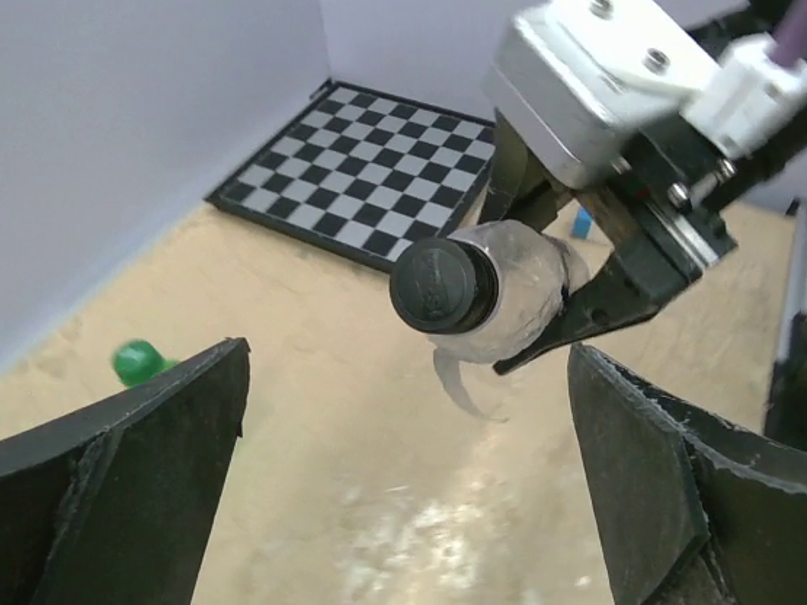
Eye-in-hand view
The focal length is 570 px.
> A point one quarter of the way from the green bottle at [135, 361] toward the black cap at [444, 278] lies on which side of the green bottle at [135, 361], right or left?
A: left
B: right
B
> If the photo is flipped horizontally, on which side of the black cap at [444, 278] would the green bottle at [135, 361] appear: left or right?
A: left
B: right
B
> Would it be correct to say the black cap at [444, 278] sits farther from the lens than the green bottle at [135, 361]?
A: yes
B: no
B
